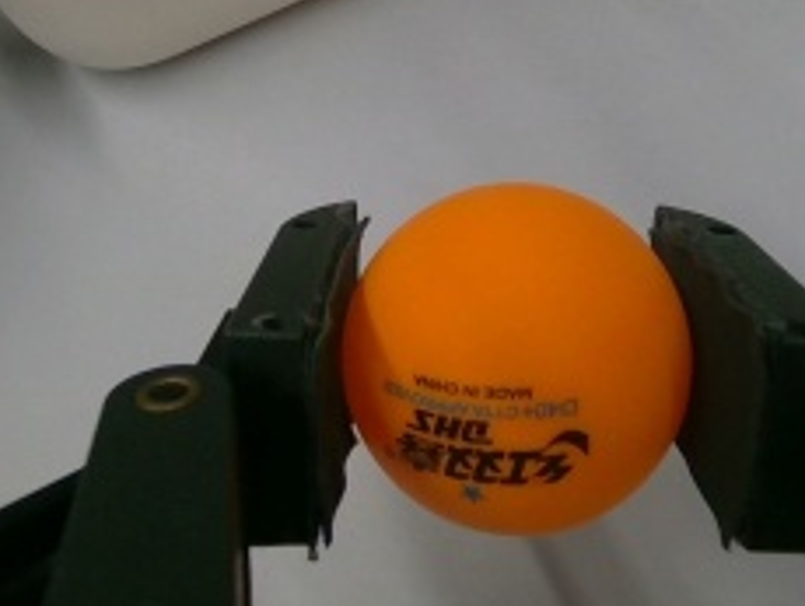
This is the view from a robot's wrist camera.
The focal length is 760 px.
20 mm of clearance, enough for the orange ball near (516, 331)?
no
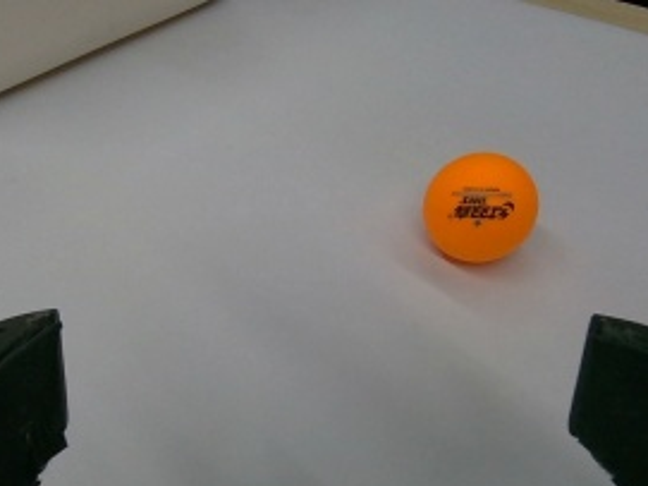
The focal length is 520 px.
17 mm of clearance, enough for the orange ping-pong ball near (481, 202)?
no
